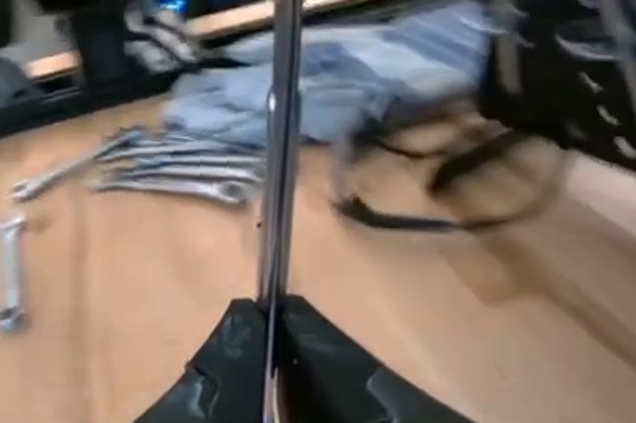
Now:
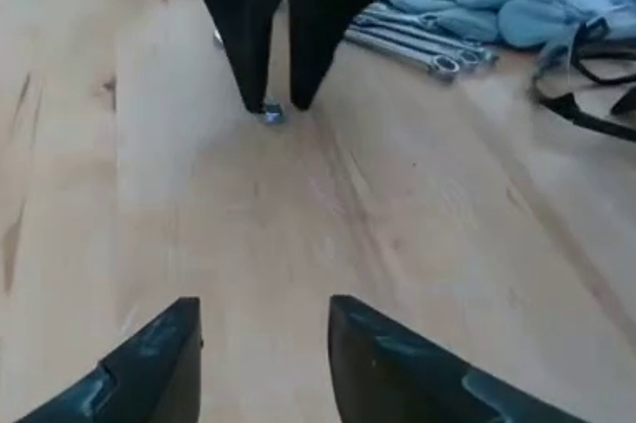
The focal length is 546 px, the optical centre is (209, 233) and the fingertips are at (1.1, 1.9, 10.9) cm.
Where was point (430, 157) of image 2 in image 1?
[194, 322]
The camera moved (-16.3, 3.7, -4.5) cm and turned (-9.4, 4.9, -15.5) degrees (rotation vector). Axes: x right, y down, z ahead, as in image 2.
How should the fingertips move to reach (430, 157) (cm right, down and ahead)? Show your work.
In image 1: (194, 322)
Lens distortion: small
Corrected for the turn = (194, 322) rotated by (9.4, -4.9, 15.5) degrees = (137, 220)
Parallax in x = 137 - 430 = -293 px
Pixels from centre = 137 - 209 = -72 px
Depth = (focal length * move right - pixels from centre * move ahead) / parallax = (546 * (-16.3) - (-72) * (-4.5)) / (-293) = (-8899.8 - 324) / (-293) = -9223.8 / (-293) = 31.5 cm
Right of the camera = (x - centre x) * depth / focal length = (430 - 209) * 31.5 / 546 = 12.8 cm
Down from the camera = (y - centre y) * depth / focal length = (157 - 233) * 31.5 / 546 = -4.4 cm
From the fingertips = (right, down, depth) - fingertips = (12.8, -4.4, 31.5) - (1.1, 1.9, 10.9) = (11.7, -6.3, 20.6) cm
Between the fingers? no
